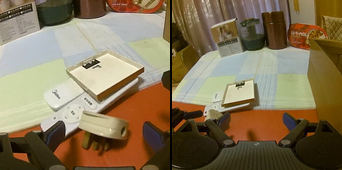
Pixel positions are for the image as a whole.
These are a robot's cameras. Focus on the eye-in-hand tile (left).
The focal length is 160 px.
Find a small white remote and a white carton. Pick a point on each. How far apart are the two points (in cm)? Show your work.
Small white remote: pixel (61, 94), depth ~ 21.5 cm
White carton: pixel (12, 6), depth ~ 33.6 cm
Difference in the image plane ~ 28.9 cm
Depth difference = 33.6 - 21.5 = 12.1 cm
Straight-line distance = sqrt(difference in the image plane**2 + depth difference**2) = sqrt(28.9**2 + 12.1**2) = 31.3 cm
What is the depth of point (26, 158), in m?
0.151
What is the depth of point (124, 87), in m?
0.214
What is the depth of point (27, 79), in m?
0.264
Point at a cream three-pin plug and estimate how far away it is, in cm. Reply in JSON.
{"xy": [103, 125], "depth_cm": 14.6}
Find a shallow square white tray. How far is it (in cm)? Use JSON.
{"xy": [105, 74], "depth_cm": 23.2}
